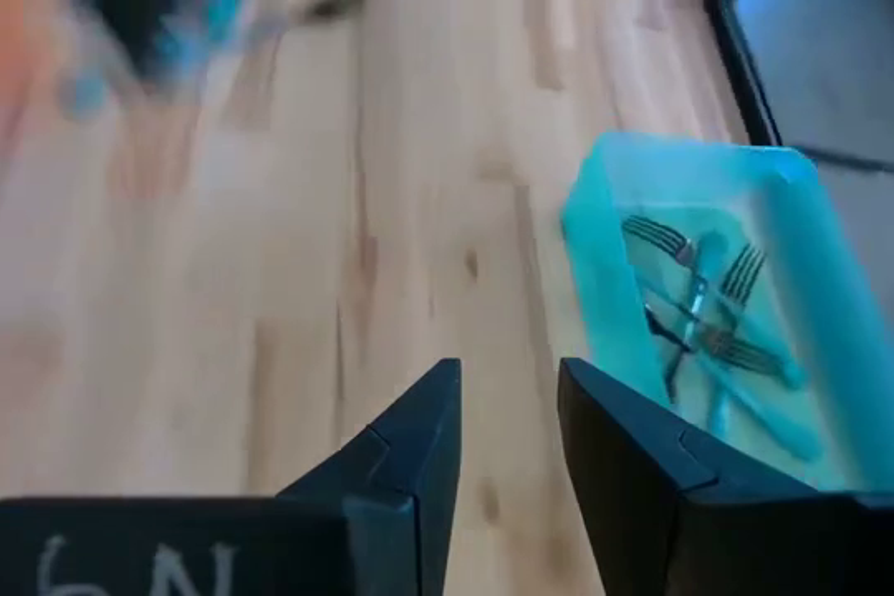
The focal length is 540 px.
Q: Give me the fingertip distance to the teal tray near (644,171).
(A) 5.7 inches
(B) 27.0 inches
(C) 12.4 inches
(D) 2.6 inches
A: C
